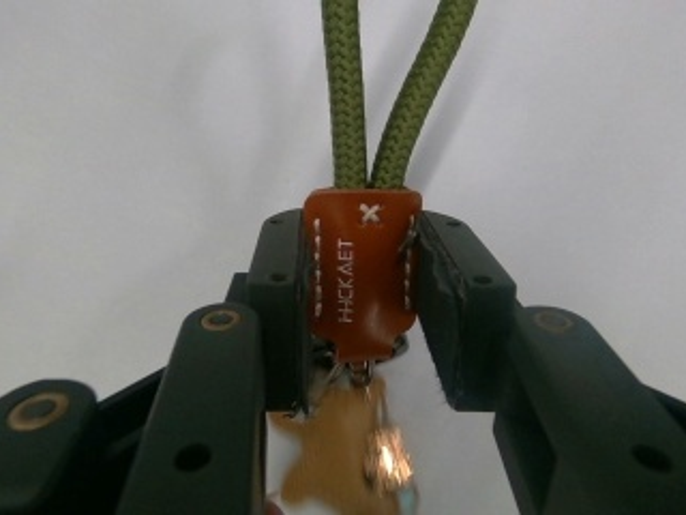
> Is the tag @ column 361, row 267 further back in the scene than the surface at column 440, row 179? Answer yes or no.
no
> whats closer to the camera the surface at column 339, row 350 or the surface at column 277, row 335
the surface at column 277, row 335
> What's the depth of the surface at column 279, row 71 in this frame?
~14.0 cm
